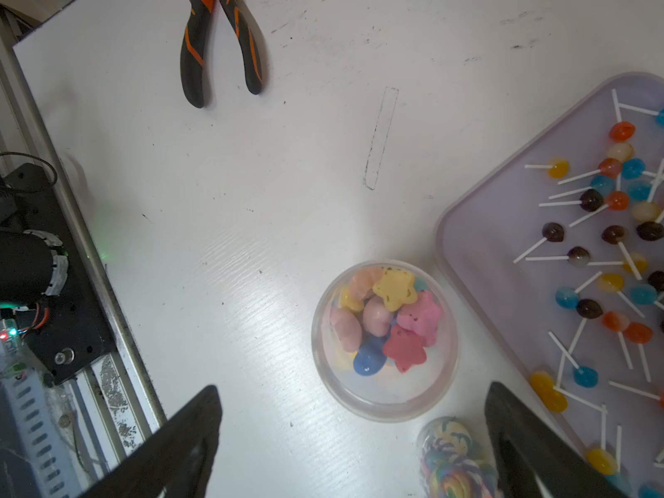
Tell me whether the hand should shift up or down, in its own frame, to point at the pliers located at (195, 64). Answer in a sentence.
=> In the gripper's frame, pointing straight at the pliers located at (195, 64) requires the gripper to move up.
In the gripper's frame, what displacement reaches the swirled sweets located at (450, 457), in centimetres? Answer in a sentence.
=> Using the gripper's own axes, the move from the fingertips to the swirled sweets located at (450, 457) is 7 centimetres to the right, 12 centimetres down and 5 centimetres forward.
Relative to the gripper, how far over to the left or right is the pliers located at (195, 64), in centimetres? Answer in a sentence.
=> The left/right gap between the gripper fingers and the pliers located at (195, 64) measures 15 centimetres to the left.
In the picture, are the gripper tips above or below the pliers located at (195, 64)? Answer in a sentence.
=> In the picture, the gripper tips are below the pliers located at (195, 64).
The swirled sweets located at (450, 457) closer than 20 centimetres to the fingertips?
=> Yep.
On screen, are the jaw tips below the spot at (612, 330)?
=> Yep.
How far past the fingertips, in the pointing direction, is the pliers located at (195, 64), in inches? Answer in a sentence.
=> Moving straight along its axis, the tool tip reaches the level of the pliers located at (195, 64) after 10 inches.
